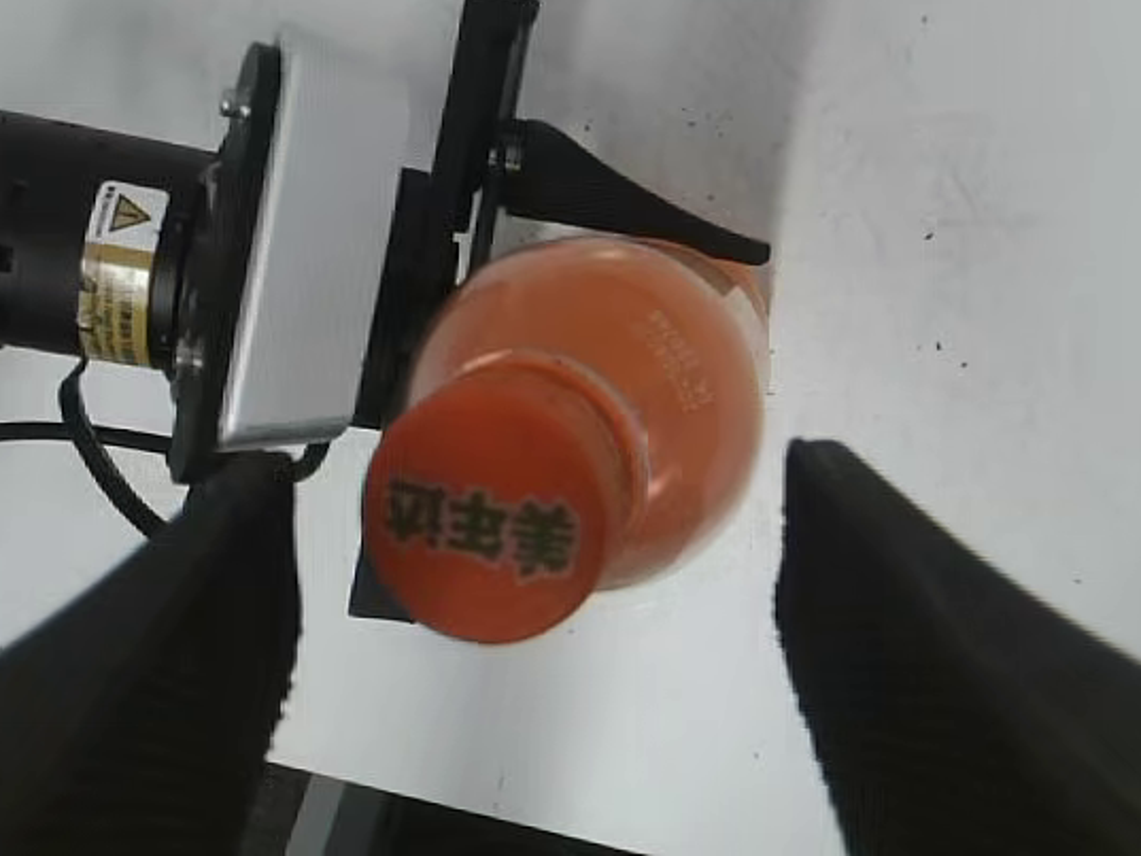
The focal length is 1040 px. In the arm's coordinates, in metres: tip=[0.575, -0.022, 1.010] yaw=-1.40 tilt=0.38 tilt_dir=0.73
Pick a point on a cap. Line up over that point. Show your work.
Cap: pixel (496, 510)
Where the gripper would land: (541, 526)
Error right in the image ≈ -0.002 m
Error up in the image ≈ 0.005 m
Image right, in the arm's axes = (cos(yaw), sin(yaw)) = (cos(-1.40), sin(-1.40)) = (0.170, -0.985)
Image up, in the arm's axes = (-sin(yaw), cos(yaw)) = (0.985, 0.170)
Move = error right * image right + error up * image up = -0.002 * (0.170, -0.985) + 0.005 * (0.985, 0.170) = (0.005, 0.003) m
Target = tip + move = (0.575, -0.022) + (0.005, 0.003) = (0.580, -0.019) m
Distance to move = sqrt(0.005^2 + 0.003^2) = 0.006 m
Lined up already (within 0.02 m)? 0.006 < 0.02, so yes
